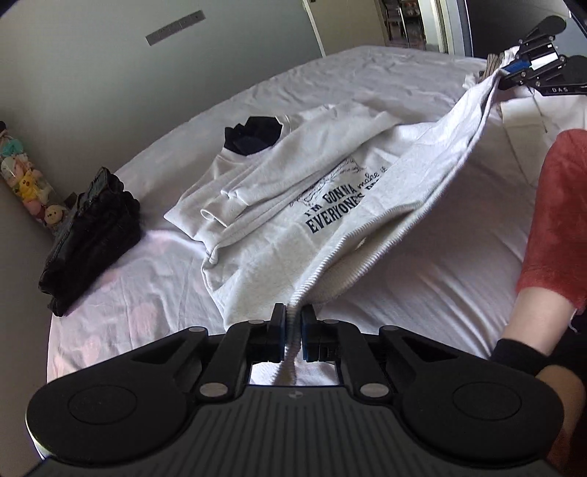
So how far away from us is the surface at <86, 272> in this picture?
Roughly 1.6 ft.
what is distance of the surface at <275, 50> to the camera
5.4 ft or so.
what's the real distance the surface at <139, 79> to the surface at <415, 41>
Somewhere around 11.7 ft.
